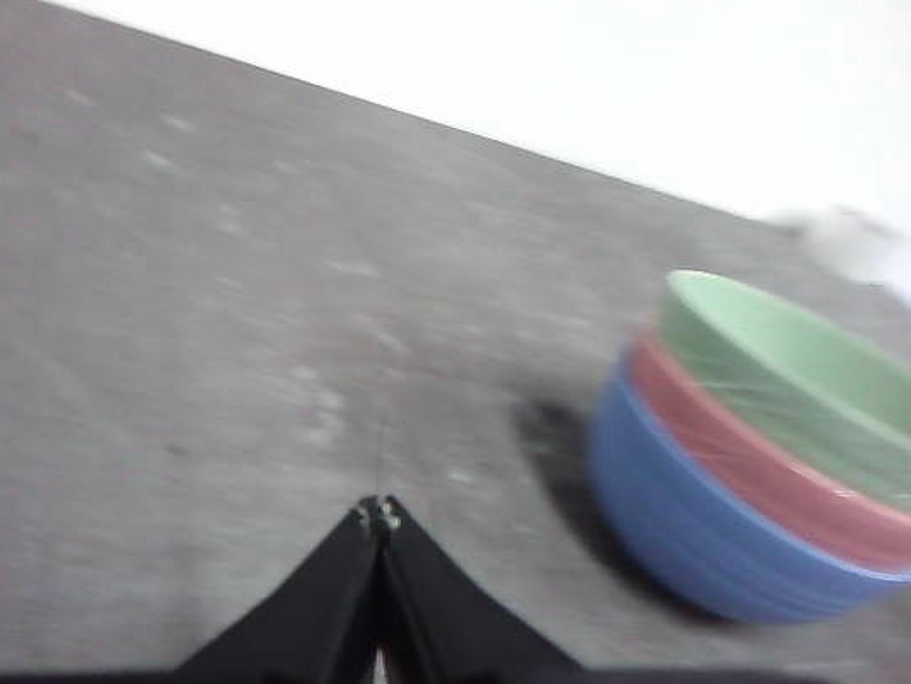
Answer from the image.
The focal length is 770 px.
### If the gripper's fingertips can go 10 centimeters, is the blue bowl at pixel (700,539) close enough to reach in a straight line? Write 1 for yes and 0 for no.
0

### For alignment with the gripper, which side of the frame should the red bowl at pixel (802,500) be shifted toward?
left

